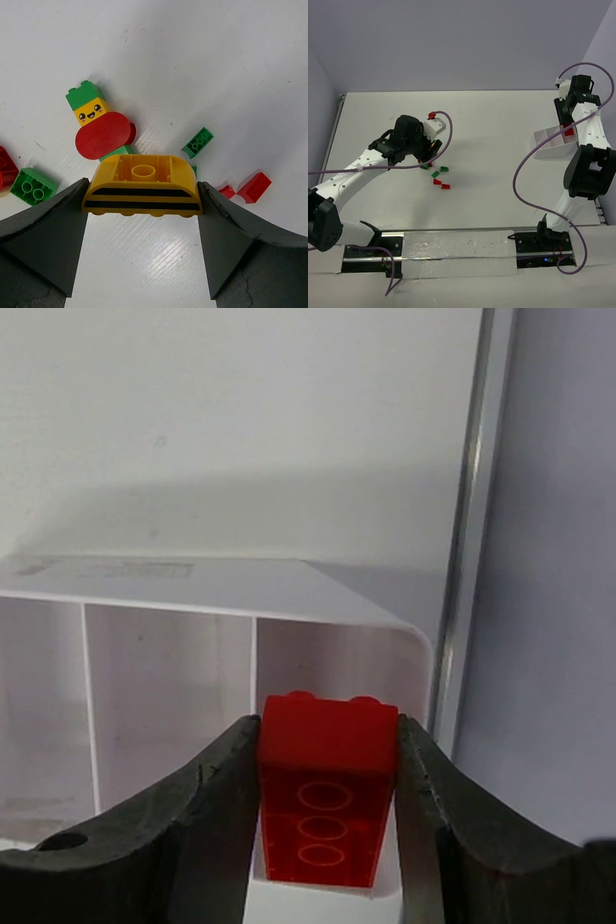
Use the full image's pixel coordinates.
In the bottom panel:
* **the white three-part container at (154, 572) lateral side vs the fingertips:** Left.
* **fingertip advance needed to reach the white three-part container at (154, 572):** 92 mm.
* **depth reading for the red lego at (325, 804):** 145 mm.
